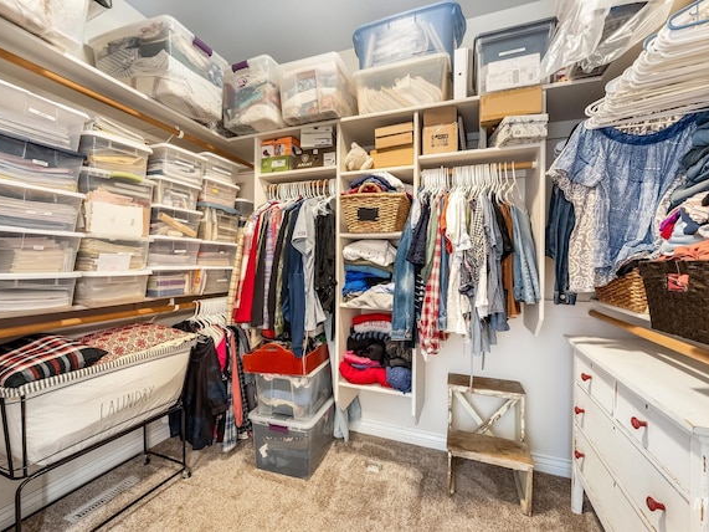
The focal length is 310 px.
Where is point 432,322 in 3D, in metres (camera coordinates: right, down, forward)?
(0.37, 0.27, 1.45)

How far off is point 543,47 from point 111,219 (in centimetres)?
214

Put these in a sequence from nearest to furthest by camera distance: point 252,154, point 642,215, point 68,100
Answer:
point 642,215 < point 68,100 < point 252,154

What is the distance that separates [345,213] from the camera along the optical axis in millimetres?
1711

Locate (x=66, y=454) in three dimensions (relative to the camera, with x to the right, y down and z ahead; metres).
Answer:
(-1.16, 0.76, 1.27)

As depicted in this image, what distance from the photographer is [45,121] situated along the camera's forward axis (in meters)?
1.24

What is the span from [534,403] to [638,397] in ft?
3.26

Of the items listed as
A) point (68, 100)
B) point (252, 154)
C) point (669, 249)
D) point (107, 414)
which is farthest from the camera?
point (252, 154)

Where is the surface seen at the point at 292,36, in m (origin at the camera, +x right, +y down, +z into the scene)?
(-0.42, -1.54, 2.08)

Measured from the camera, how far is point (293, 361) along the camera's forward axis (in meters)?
1.71

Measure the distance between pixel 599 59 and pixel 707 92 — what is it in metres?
0.43

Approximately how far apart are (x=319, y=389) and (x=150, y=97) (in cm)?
188

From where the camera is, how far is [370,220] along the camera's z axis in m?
1.65

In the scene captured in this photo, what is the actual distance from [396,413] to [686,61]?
6.92 feet

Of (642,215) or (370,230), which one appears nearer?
(642,215)

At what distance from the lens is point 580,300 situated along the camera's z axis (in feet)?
5.54

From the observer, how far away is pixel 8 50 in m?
1.28

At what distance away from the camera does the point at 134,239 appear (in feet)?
5.05

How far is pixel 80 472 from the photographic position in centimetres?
166

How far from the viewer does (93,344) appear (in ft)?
4.93

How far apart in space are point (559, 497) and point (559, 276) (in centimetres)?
115

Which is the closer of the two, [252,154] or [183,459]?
[183,459]

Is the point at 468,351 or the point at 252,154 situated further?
the point at 252,154
